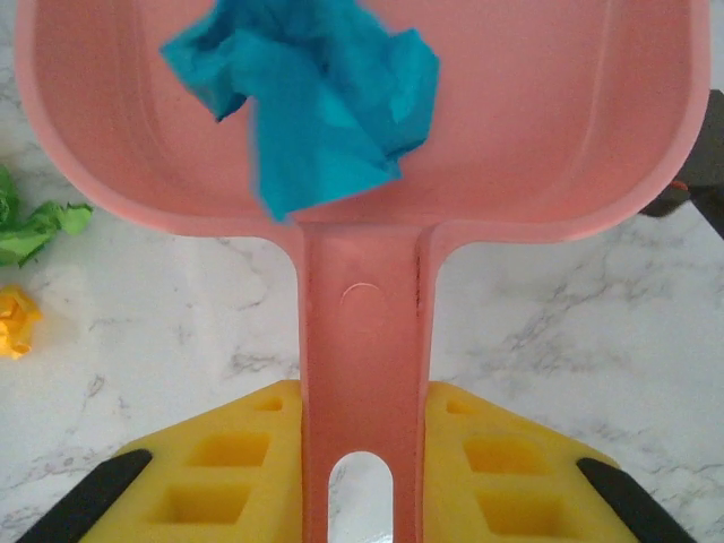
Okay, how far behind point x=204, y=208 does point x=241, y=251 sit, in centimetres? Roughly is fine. 19 centimetres.
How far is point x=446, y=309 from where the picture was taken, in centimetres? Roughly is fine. 33 centimetres.
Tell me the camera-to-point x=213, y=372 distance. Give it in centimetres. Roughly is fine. 29 centimetres.
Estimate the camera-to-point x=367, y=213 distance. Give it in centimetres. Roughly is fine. 12 centimetres.
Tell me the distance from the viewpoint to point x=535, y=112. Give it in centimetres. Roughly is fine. 12 centimetres.
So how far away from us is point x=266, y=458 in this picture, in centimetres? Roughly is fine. 7 centimetres.
